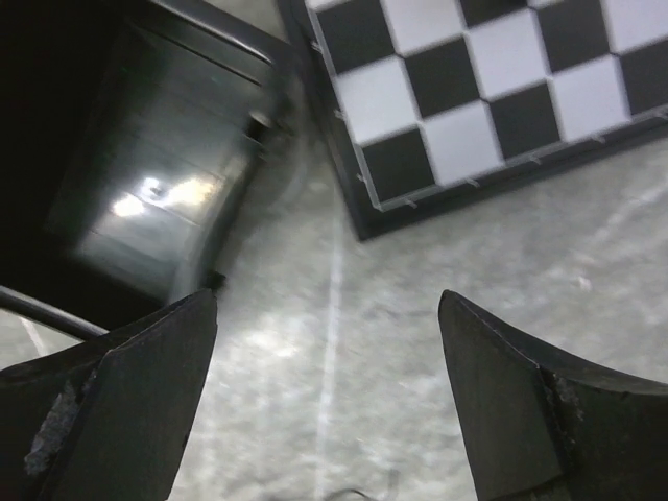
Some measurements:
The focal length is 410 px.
Calculate the distance from the spot at (130,443) to the spot at (167,54). Answer in meters. 0.211 metres
Would you say the spot at (62,259) sits under 0.4 metres away from the camera? Return a boolean. True
Depth estimate for the spot at (75,428), please. Answer in meters. 0.072 metres
Say the depth of the spot at (167,54). Answer in meters. 0.228 metres
Which is nearer in depth, the spot at (76,381) or the spot at (266,49)? The spot at (76,381)
I want to know how far the spot at (130,443) is from the camera. Answer in meters. 0.090 metres
Work out how far the spot at (510,86) is from the camera's viewpoint. Answer in meters. 0.214 metres
Could you work out the distance between the spot at (266,49) and the spot at (75,428)? Answer in meters. 0.138 metres
